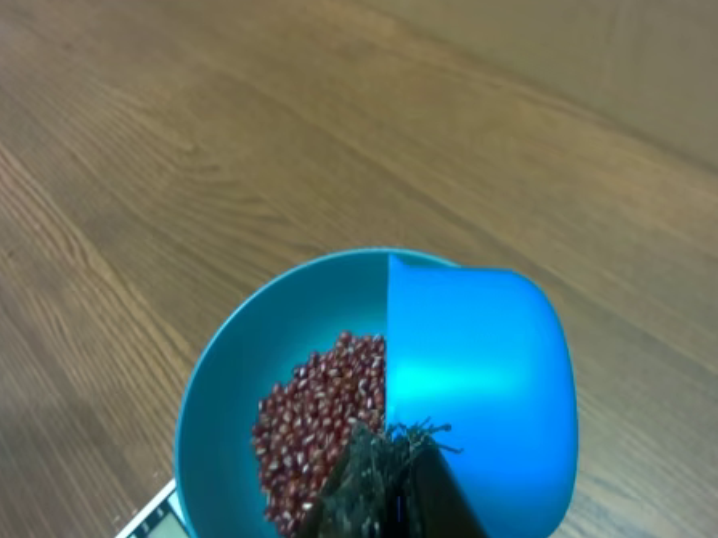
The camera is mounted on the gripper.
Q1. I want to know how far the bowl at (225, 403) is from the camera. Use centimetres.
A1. 26.9 cm.

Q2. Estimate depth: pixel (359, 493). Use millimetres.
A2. 68 mm.

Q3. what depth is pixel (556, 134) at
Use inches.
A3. 17.1 in.

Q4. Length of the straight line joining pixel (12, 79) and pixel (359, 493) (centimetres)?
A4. 70.2 cm.

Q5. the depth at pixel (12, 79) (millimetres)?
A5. 607 mm.

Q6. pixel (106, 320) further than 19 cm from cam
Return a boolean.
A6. True

